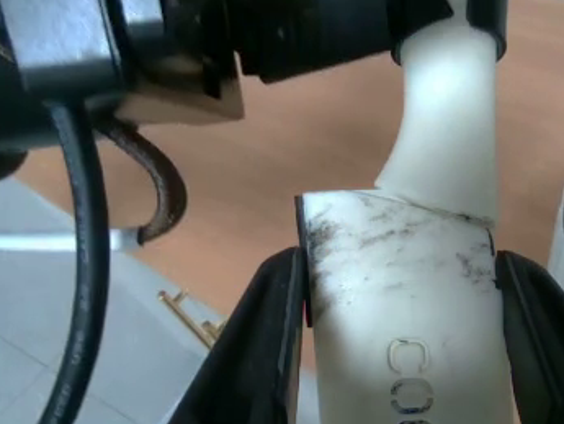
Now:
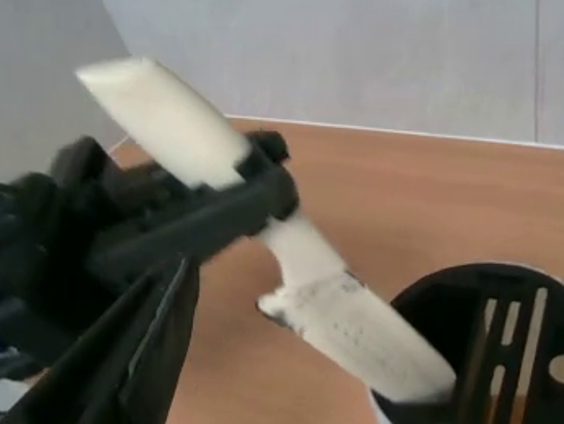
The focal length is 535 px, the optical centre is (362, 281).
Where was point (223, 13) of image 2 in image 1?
out of view
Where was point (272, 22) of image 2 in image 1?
out of view
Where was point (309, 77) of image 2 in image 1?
out of view
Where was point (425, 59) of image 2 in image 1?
out of view
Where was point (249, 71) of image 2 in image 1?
out of view
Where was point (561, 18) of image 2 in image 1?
out of view
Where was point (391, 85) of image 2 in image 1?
out of view
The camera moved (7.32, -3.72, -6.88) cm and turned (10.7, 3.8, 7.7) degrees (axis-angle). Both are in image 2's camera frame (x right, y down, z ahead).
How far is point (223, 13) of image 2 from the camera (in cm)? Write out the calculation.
Same point in image 1: out of view, so can't triangulate
Depth: about 85.6 cm
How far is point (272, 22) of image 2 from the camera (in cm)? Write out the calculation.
Same point in image 1: out of view, so can't triangulate
Depth: about 82.3 cm
